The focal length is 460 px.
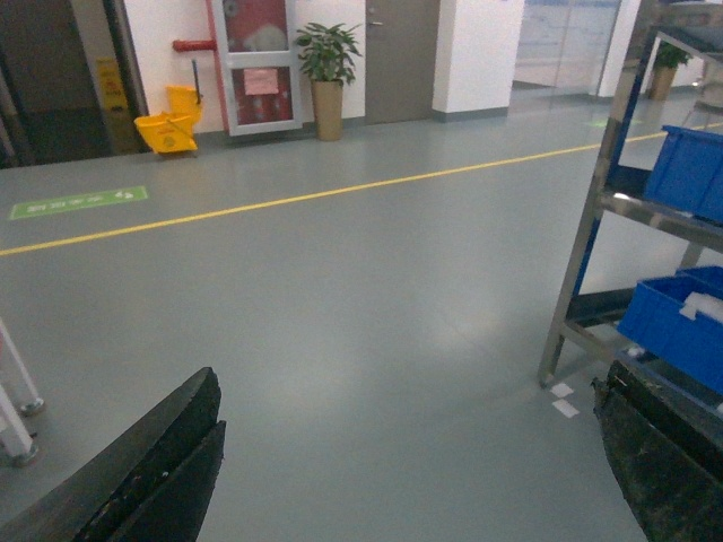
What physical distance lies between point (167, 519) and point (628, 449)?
8.7 cm

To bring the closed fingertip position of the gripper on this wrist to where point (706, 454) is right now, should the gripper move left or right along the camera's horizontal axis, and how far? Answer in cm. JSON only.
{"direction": "right", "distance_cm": 4.4}

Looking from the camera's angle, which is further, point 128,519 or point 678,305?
point 678,305

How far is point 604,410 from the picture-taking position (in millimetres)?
100

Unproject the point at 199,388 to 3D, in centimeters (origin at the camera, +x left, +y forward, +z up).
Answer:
(3.3, 8.9, -2.1)

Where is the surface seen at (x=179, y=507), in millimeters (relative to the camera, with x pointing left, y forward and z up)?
(34, 82, -41)

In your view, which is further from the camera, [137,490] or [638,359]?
[638,359]

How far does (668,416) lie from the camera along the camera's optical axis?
7.9 cm

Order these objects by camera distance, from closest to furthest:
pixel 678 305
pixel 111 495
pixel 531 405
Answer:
pixel 111 495 → pixel 678 305 → pixel 531 405

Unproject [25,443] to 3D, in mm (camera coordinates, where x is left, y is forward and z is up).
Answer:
(936, 1238, -438)

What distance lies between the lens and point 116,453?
0.238 ft

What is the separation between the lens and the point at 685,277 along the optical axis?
1.42 meters

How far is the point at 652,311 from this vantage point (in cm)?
126.5

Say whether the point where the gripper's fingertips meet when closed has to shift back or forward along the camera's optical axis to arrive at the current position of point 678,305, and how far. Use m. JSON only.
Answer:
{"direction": "forward", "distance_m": 1.106}

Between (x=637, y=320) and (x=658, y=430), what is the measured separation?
4.649 ft

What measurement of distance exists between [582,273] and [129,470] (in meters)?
1.41

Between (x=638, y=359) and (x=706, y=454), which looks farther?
(x=638, y=359)

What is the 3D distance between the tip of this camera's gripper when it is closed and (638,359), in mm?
1425

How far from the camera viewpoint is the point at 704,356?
1.17 meters

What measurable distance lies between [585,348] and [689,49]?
80.1 centimetres

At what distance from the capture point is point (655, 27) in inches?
39.11

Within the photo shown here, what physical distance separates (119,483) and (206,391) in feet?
0.09

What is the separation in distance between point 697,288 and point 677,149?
571 millimetres

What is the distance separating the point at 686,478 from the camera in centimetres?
7.7

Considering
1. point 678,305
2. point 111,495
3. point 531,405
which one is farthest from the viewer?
point 531,405

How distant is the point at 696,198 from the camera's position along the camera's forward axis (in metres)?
1.04

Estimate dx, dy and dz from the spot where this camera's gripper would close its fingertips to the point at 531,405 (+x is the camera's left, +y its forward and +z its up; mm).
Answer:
(-506, 1378, -379)
